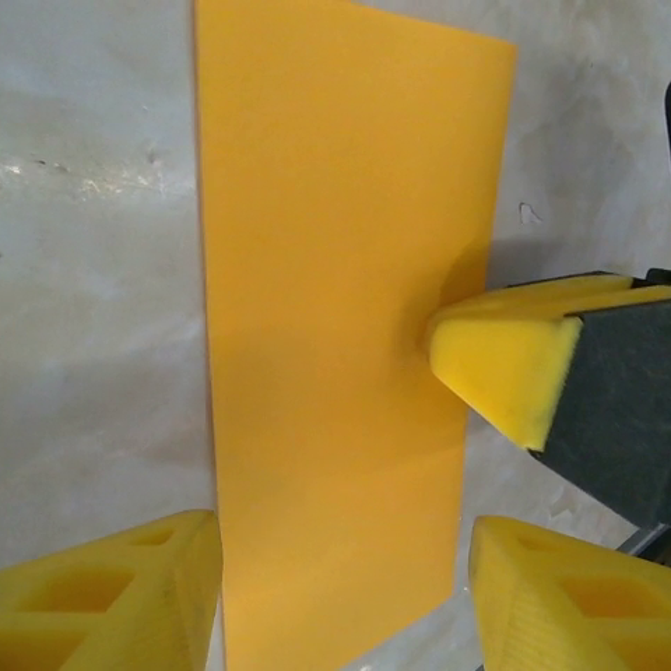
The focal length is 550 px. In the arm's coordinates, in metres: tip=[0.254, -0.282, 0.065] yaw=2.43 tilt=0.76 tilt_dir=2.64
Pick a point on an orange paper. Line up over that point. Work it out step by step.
Orange paper: pixel (355, 119)
Where the gripper would land: (200, 436)
Gap right in the picture ≈ 0.046 m
Gap up in the picture ≈ 0.071 m
Picture right, in the arm's axes = (cos(yaw), sin(yaw)) = (cos(2.43), sin(2.43)) = (-0.757, 0.653)
Picture up, in the arm's axes = (-sin(yaw), cos(yaw)) = (-0.653, -0.757)
Move = gap right * picture right + gap up * picture up = 0.046 * (-0.757, 0.653) + 0.071 * (-0.653, -0.757) = (-0.081, -0.024) m
Target = tip + move = (0.254, -0.282) + (-0.081, -0.024) = (0.173, -0.306) m
Distance to move = sqrt((-0.081)^2 + (-0.024)^2) = 0.084 m
Lined up before moving (within 0.02 m)? 0.084 >= 0.02, so no
